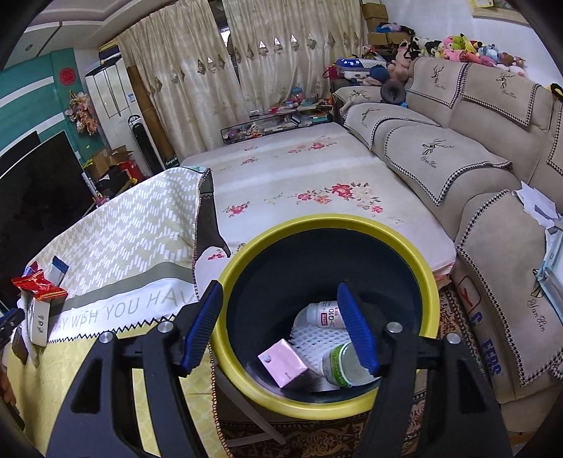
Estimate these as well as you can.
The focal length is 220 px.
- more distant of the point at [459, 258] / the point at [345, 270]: point at [459, 258]
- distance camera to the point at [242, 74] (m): 2.09
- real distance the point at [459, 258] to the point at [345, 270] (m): 0.70
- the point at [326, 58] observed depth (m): 1.90
